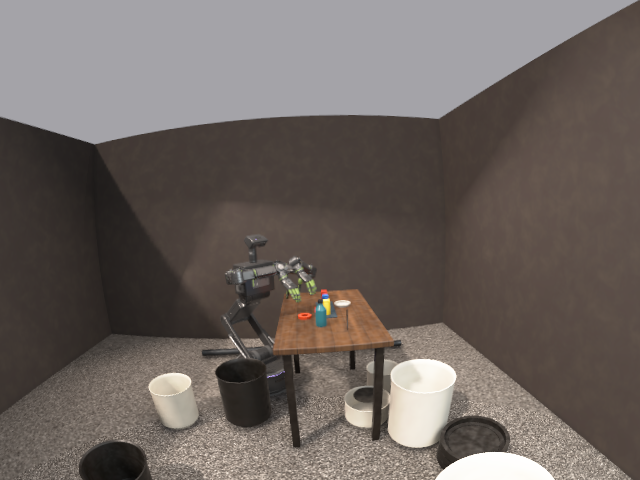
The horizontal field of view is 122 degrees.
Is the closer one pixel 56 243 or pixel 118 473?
pixel 118 473

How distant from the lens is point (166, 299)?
3346 mm

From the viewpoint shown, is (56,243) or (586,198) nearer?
(586,198)

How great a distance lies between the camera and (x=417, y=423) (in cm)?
148.2

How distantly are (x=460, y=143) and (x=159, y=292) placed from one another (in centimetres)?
393.2

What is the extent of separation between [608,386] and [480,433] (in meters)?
0.878

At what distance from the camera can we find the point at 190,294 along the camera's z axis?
132.23 inches

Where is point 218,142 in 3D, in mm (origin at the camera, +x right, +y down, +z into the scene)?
(-1172, -1126, 3212)

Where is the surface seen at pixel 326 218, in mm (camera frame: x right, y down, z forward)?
(73, -242, 3371)

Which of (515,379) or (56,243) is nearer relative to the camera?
(515,379)

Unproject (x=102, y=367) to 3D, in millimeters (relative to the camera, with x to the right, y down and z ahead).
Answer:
(-2335, 1369, 2430)

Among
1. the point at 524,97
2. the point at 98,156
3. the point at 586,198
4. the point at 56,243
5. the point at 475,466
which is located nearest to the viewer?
the point at 475,466

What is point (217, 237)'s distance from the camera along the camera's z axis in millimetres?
3316

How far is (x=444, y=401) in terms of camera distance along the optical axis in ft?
4.839

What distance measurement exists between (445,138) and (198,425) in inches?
149.59

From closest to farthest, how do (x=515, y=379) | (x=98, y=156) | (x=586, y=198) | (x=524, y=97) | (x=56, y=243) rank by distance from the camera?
1. (x=586, y=198)
2. (x=524, y=97)
3. (x=515, y=379)
4. (x=56, y=243)
5. (x=98, y=156)

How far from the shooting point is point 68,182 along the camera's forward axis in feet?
8.579

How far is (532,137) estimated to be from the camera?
1777 mm

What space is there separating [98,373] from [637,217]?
445.2 cm

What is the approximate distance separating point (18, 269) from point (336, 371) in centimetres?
326.9

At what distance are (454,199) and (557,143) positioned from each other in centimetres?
167.0

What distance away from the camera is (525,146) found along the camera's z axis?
1878mm

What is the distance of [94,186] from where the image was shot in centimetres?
314.4
